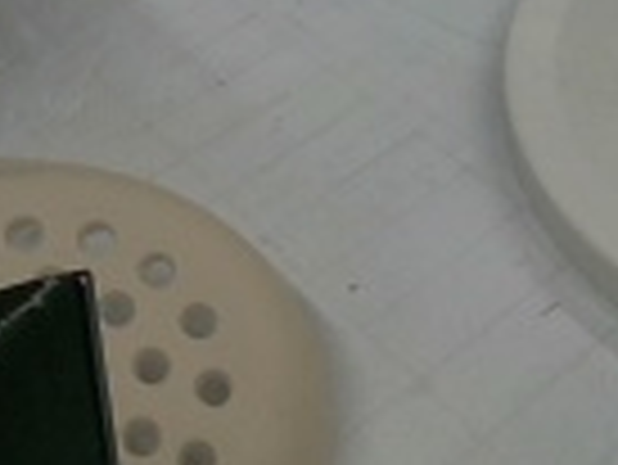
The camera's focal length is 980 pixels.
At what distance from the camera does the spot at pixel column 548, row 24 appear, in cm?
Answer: The spot at pixel column 548, row 24 sits about 24.9cm away.
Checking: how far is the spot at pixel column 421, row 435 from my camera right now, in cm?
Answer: Its depth is about 18.9cm.
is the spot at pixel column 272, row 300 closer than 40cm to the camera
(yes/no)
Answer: yes
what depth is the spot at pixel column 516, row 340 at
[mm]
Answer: It's about 198mm away.
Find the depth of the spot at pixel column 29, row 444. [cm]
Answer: The spot at pixel column 29, row 444 sits about 8.1cm away.
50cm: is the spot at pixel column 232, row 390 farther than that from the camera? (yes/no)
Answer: no
